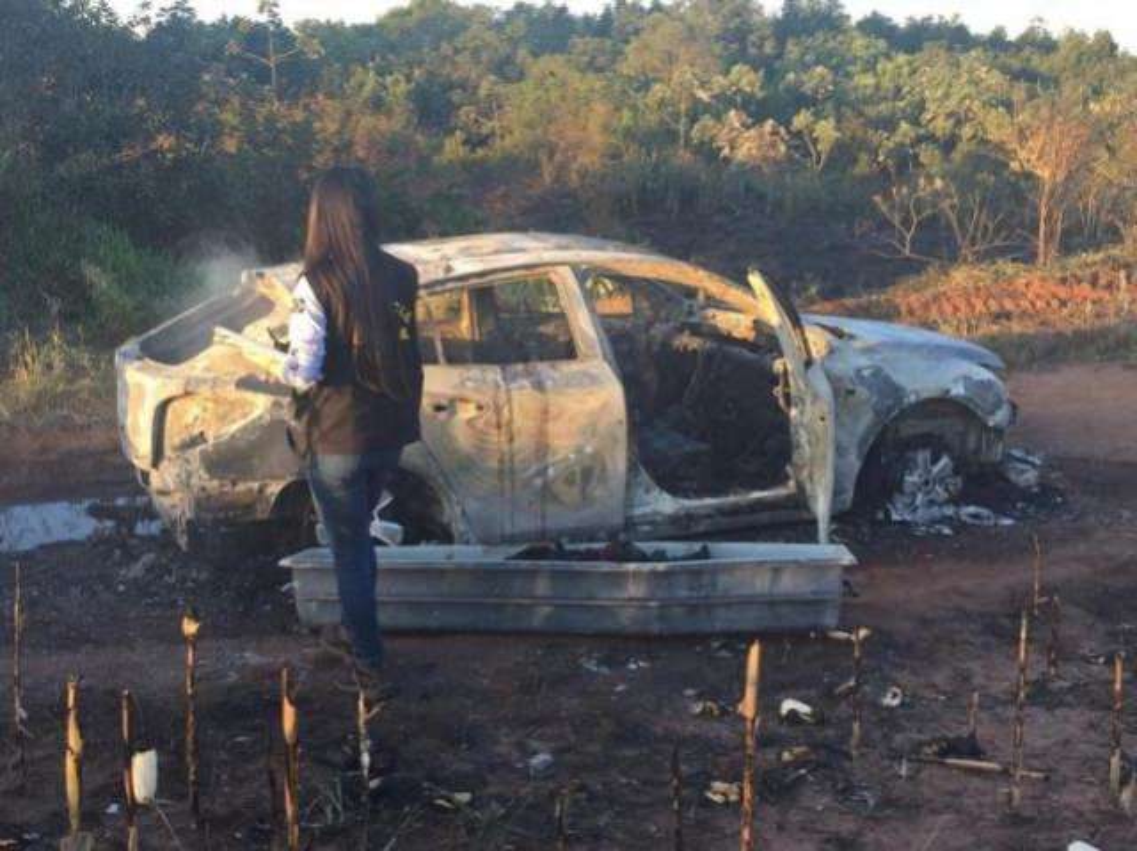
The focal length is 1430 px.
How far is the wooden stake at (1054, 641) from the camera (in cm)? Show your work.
Opposite edges: (1056, 593), (1051, 680)
Real span ≈ 34.4 cm
Span in pixels = √((1056 − 1051)² + (680 − 593)²) = 87 px
Depth = focal length × real span ÷ span in pixels = 1430 × 34.4 ÷ 87 = 565.4 cm
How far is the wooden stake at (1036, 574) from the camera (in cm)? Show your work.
Opposite edges: (1037, 533), (1036, 614)
Real span ≈ 38.1 cm
Span in pixels = √((1037 − 1036)² + (614 − 533)²) = 81 px
Depth = focal length × real span ÷ span in pixels = 1430 × 38.1 ÷ 81 = 672.6 cm
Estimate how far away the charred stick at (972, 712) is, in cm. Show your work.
Opposite edges: (974, 690), (971, 738)
Real span ≈ 16.5 cm
Span in pixels = √((974 − 971)² + (738 − 690)²) = 48 px
Depth = focal length × real span ÷ span in pixels = 1430 × 16.5 ÷ 48 = 491.6 cm
